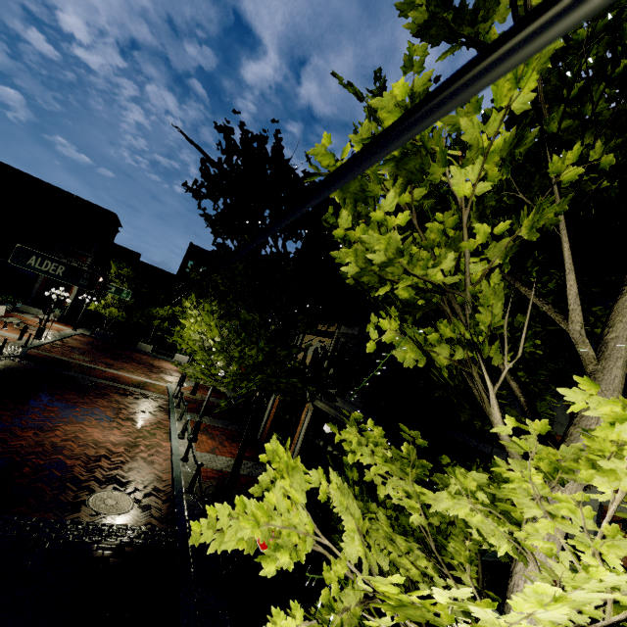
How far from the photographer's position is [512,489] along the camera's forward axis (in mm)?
1747

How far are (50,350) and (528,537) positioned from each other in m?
24.9

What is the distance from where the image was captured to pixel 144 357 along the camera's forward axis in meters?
28.8

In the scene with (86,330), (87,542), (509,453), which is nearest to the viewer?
(509,453)

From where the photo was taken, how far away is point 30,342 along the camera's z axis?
1903 cm

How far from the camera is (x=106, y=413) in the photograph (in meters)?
12.7

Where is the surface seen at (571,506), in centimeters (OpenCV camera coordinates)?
(131, 98, 159)

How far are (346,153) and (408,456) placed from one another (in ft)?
6.42

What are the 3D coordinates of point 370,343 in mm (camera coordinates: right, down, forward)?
(406, 212, 2223)

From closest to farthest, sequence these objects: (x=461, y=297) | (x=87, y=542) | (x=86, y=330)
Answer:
1. (x=461, y=297)
2. (x=87, y=542)
3. (x=86, y=330)

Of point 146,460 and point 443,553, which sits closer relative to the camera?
point 443,553

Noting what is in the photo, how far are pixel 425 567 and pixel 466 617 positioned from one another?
5.41 feet

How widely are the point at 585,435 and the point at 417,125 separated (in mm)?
1791

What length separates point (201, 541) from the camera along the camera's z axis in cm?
178

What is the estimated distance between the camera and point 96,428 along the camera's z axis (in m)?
11.1

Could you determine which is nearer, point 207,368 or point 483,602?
point 483,602

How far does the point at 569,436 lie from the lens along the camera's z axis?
2.46 metres

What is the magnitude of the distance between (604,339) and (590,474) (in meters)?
1.52

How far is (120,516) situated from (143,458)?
327 centimetres

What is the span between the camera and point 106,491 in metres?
7.88

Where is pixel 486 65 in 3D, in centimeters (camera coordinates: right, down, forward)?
(15, -22, 27)

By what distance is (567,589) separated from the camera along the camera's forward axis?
170 centimetres

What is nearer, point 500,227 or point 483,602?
point 483,602
